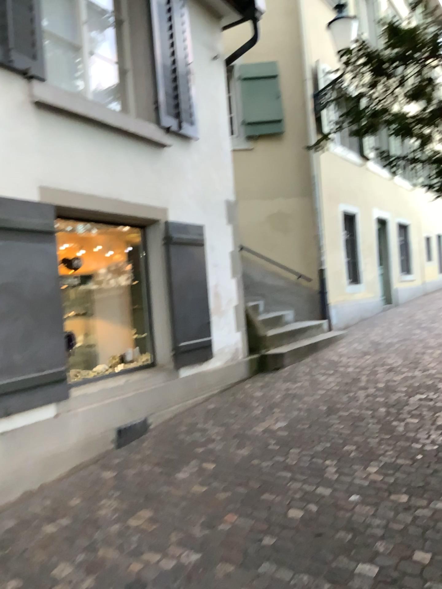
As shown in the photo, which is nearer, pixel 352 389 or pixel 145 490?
pixel 145 490

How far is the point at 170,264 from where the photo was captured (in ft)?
16.0

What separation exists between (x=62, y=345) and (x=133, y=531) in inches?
57.2

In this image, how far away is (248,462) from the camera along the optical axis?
11.6 feet

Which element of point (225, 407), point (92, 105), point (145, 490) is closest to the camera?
point (145, 490)

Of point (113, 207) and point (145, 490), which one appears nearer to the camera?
point (145, 490)

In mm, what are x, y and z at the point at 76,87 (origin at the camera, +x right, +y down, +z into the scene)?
(-1269, -1769, 4348)

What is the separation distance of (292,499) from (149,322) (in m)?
2.34

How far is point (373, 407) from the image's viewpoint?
173 inches

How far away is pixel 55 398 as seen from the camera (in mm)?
3523

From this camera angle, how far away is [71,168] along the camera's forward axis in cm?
388

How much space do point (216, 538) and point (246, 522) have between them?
210 millimetres

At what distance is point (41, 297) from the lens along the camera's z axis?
3506mm

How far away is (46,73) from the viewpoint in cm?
412

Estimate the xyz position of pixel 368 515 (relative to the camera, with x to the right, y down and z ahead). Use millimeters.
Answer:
(819, 1256, 2725)

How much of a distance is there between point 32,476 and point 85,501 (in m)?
0.48

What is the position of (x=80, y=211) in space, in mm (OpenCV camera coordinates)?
(-1148, -629, 4062)

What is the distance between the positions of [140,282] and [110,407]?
1.31 m

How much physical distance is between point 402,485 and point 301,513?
700mm

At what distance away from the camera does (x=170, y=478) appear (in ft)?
11.1

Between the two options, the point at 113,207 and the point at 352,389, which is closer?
the point at 113,207

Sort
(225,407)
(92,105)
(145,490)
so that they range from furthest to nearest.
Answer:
(225,407)
(92,105)
(145,490)

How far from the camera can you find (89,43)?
14.4 feet
